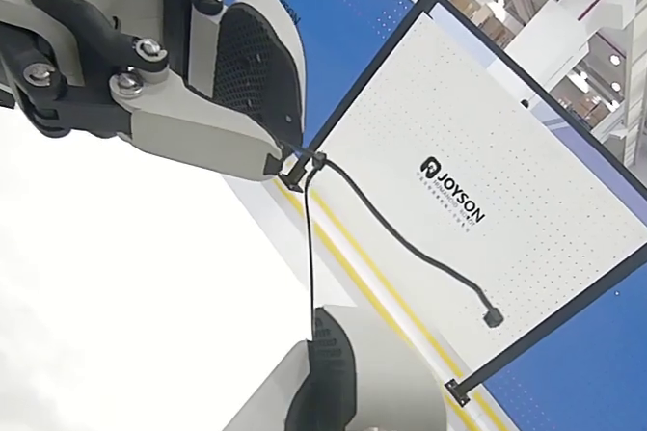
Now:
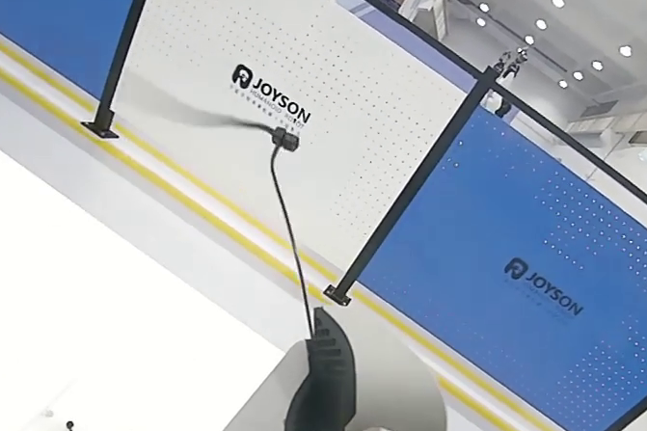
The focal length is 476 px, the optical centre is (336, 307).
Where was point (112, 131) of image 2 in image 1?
[298, 181]
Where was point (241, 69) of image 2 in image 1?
[431, 161]
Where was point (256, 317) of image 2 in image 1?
hidden
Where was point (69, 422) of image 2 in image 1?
out of view
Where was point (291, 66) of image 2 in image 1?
[476, 165]
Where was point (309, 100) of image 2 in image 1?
[486, 201]
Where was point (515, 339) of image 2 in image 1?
out of view
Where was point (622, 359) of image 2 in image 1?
out of view
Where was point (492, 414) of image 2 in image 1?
out of view
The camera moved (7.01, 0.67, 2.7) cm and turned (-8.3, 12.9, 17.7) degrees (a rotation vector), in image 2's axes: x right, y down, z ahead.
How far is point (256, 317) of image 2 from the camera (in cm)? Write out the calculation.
Same point in image 1: hidden, so can't triangulate
Depth by eye ≈ 166.5 cm
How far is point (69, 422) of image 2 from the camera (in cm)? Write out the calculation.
Same point in image 1: out of view, so can't triangulate
Depth by eye ≈ 35.0 cm
